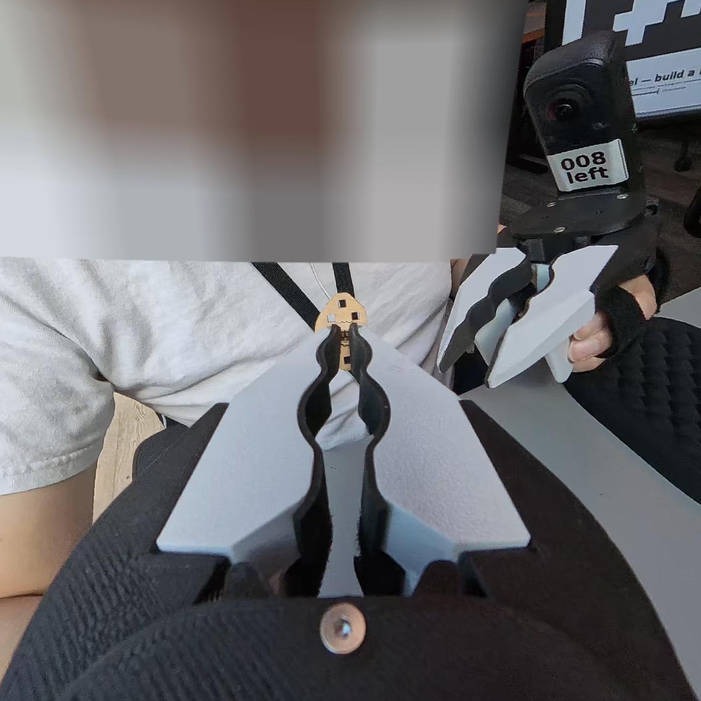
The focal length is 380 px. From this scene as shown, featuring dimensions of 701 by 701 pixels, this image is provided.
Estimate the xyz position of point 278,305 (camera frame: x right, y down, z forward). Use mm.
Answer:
(-57, -35, 306)

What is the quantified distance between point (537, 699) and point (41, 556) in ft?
0.92

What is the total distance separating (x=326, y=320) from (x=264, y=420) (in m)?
0.07

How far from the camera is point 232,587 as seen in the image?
0.186 ft

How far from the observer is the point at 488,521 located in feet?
0.22

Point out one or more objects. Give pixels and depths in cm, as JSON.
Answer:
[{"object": "wooden plate", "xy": [341, 311], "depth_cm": 14.9}]

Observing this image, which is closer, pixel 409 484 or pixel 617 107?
pixel 409 484

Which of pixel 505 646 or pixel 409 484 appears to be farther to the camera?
pixel 409 484

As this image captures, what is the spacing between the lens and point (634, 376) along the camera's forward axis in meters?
0.30

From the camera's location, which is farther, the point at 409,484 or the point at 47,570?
the point at 47,570

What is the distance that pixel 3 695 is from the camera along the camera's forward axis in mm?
46

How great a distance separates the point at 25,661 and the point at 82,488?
24.8 cm

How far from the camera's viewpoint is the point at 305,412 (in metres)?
0.09

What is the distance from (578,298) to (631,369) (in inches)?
7.18

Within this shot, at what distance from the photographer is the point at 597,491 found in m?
0.27

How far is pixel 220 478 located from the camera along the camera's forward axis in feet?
0.25

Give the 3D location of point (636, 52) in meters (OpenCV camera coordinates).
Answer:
(0.402, -0.418, 0.553)

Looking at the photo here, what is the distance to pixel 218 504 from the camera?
0.229ft
